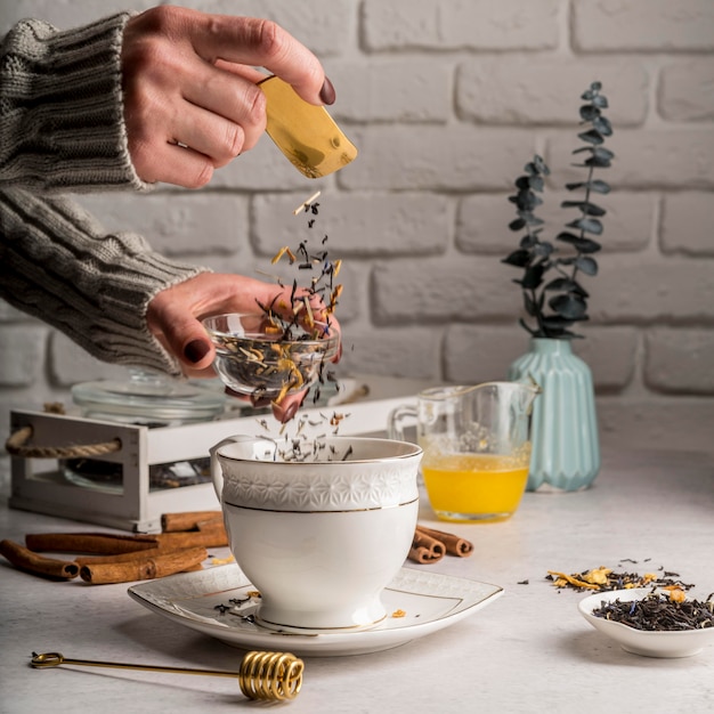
Query: Find the depth of the white saucer.
Result: 81 cm.
Query: Find the depth of the white teacup.
Result: 80 cm.
Query: Find the depth of the glass jar lid.
Result: 110 cm.
Query: Find the depth of pixel (396, 489).
Result: 81 cm.
Query: Find the depth of the teal ceramic vase @ (560, 416).
Result: 118 cm.
Query: Find the depth of the white wooden crate.
Result: 103 cm.
Query: Depth of pixel (590, 554) from the viewer?
Result: 98 cm.
Query: Determine whether pixel (268, 448) is located at a distance greater than 60 cm from the camera. (yes/no)
Result: Yes.
